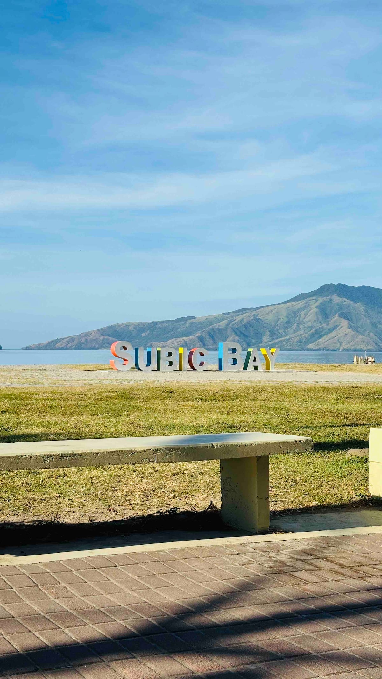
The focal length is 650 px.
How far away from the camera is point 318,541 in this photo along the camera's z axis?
172 inches

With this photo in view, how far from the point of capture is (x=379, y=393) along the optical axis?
18.0 m

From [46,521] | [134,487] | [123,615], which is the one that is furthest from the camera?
[134,487]

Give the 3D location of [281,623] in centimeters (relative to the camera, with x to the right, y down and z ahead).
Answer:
(41, 130, 296)

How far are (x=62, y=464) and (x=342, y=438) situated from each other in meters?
6.23

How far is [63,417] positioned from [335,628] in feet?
30.8

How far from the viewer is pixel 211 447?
175 inches

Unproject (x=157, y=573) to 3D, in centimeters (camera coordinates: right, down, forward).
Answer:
(-19, 133, 366)

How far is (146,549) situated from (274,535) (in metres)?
0.94

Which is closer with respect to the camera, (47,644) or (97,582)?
(47,644)

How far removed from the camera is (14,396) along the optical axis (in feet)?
53.6

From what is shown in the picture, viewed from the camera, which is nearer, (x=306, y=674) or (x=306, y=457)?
(x=306, y=674)

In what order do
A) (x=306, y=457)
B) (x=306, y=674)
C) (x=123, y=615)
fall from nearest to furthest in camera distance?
(x=306, y=674)
(x=123, y=615)
(x=306, y=457)

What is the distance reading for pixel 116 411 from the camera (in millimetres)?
13070

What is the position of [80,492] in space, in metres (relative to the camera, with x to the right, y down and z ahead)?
(-1.05, 1.46, 6.16)

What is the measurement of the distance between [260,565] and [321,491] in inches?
97.9

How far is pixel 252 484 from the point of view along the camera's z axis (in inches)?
183

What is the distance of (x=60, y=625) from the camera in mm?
2893

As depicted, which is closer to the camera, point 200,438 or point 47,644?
point 47,644

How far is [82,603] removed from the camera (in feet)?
10.4

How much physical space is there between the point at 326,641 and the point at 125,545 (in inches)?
73.2

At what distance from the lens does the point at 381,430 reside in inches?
215

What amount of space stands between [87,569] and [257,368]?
32.6 metres
